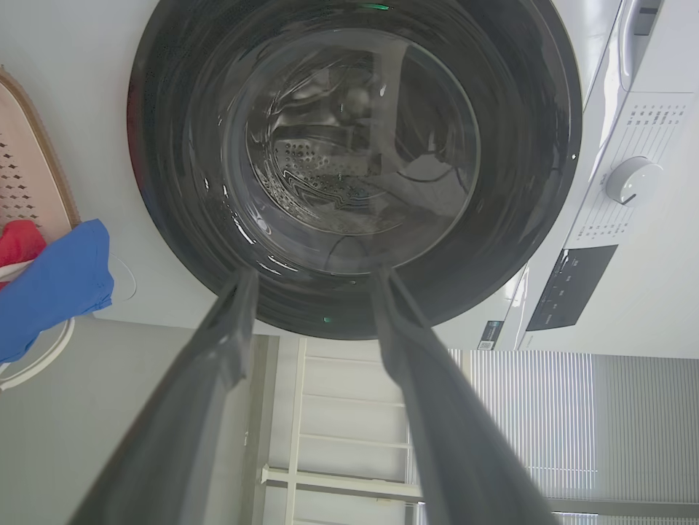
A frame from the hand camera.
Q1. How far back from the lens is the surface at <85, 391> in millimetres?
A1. 642 mm from the camera.

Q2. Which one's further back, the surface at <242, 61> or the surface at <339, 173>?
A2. Probably the surface at <339, 173>.

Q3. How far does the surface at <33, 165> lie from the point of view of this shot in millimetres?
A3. 375 mm.

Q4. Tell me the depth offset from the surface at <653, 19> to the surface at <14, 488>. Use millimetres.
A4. 168 mm.

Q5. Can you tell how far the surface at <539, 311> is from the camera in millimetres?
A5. I'd say 551 mm.

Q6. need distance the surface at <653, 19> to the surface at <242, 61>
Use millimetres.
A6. The distance is about 404 mm.

